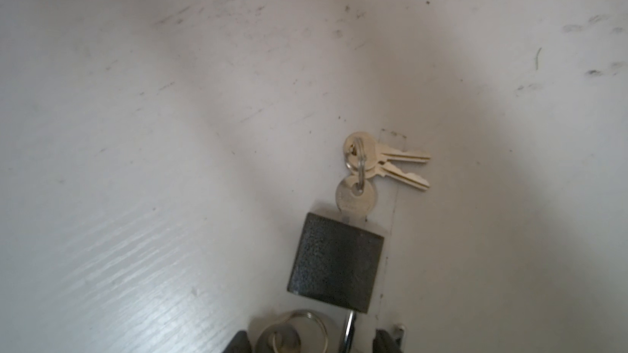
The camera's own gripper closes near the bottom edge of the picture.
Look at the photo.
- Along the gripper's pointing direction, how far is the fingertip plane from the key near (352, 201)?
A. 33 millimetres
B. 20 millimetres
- A
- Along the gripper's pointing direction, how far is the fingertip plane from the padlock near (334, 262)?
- 13 millimetres
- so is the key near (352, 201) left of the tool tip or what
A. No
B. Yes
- A
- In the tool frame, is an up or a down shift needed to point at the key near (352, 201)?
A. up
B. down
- A
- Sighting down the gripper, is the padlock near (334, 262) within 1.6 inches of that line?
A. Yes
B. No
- A
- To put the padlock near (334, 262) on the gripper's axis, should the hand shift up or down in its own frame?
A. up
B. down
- A
